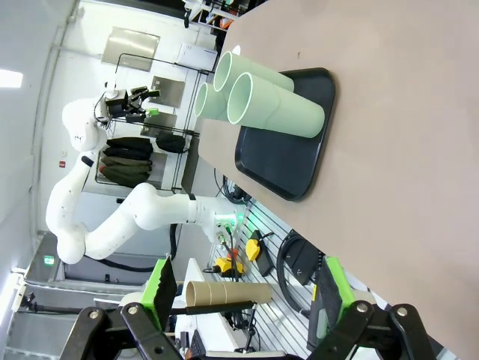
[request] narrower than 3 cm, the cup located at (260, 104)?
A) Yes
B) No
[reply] B
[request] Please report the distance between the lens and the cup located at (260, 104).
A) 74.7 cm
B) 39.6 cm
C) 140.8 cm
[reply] B
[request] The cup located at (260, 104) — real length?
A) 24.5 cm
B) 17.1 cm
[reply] B
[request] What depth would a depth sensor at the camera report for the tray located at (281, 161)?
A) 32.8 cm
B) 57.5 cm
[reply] B
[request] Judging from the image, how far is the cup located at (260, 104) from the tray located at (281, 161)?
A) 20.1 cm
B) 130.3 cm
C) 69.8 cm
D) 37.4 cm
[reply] A
